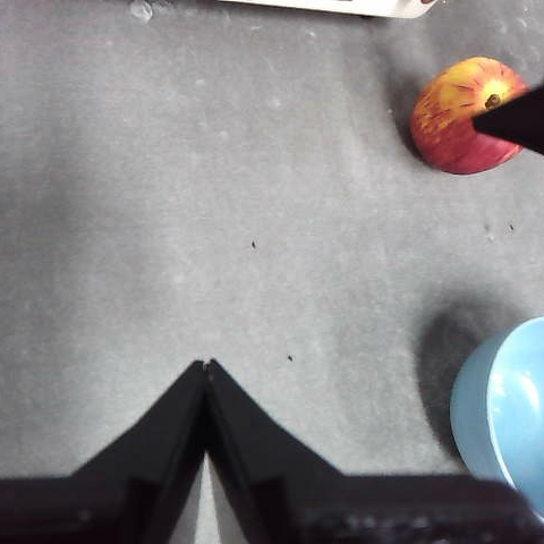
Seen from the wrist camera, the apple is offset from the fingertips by 6.9 in to the right.
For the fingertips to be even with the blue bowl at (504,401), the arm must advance 7.3 in.
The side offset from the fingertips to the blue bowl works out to 7.7 in to the right.
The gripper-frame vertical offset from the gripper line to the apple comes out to 2.7 in up.
